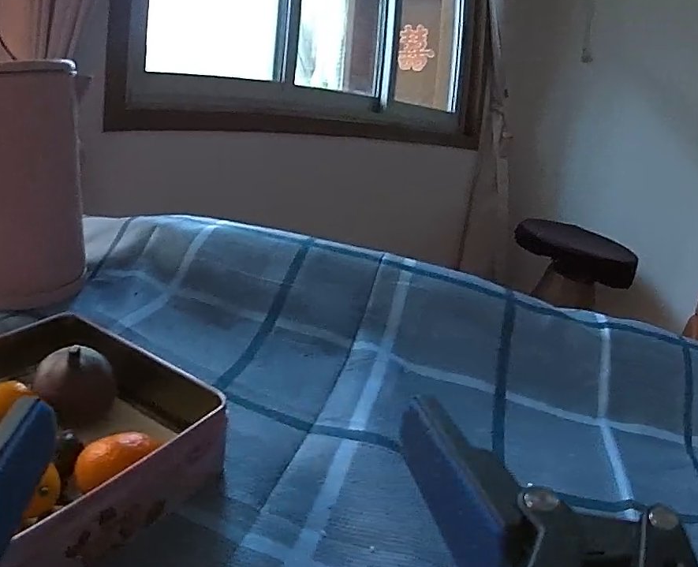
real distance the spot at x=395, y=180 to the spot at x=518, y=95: 3.6 feet
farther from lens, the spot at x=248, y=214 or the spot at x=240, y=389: The spot at x=248, y=214
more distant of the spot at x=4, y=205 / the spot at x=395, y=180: The spot at x=395, y=180
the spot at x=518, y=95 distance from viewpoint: 8.0 feet
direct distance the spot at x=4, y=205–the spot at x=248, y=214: 3.7 feet
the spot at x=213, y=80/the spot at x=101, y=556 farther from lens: The spot at x=213, y=80
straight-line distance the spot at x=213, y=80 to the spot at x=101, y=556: 4.4 feet
